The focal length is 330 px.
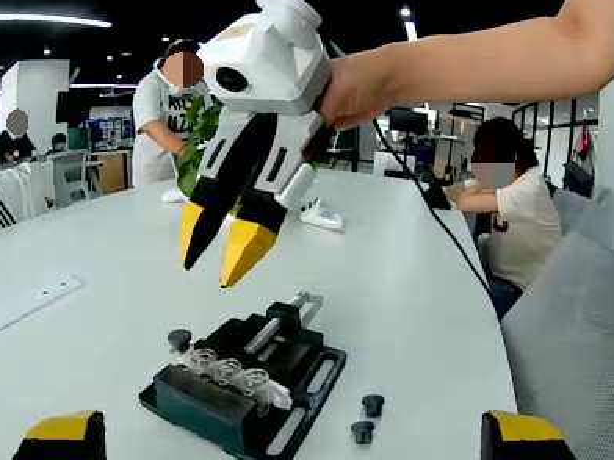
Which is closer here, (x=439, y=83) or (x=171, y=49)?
(x=439, y=83)

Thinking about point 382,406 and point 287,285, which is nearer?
point 382,406

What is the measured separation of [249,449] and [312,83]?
251 millimetres

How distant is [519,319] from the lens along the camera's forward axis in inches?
13.83

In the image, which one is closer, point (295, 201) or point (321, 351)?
point (295, 201)

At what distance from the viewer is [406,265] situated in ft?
1.870

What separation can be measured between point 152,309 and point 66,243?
39.1cm

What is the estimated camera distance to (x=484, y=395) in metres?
0.257

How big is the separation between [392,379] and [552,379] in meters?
0.178

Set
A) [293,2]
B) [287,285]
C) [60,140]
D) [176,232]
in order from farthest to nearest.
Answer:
[60,140] → [176,232] → [287,285] → [293,2]

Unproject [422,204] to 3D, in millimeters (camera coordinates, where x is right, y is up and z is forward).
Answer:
(421, 103, 1165)

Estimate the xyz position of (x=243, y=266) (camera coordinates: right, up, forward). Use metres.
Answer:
(-0.042, -0.024, 0.217)

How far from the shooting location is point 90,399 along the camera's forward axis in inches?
8.28

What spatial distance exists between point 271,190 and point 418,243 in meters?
0.564

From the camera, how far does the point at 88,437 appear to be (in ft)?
0.214

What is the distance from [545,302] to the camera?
31.6 centimetres

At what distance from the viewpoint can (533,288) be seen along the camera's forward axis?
0.354 meters

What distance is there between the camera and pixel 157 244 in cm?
58.3

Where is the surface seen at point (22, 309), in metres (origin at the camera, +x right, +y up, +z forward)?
(-0.389, -0.093, 0.320)

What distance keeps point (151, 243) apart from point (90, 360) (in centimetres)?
36.3

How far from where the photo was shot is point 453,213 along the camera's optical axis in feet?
3.293

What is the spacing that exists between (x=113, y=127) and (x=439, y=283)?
6.539 m

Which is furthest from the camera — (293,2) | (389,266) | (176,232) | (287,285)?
(176,232)
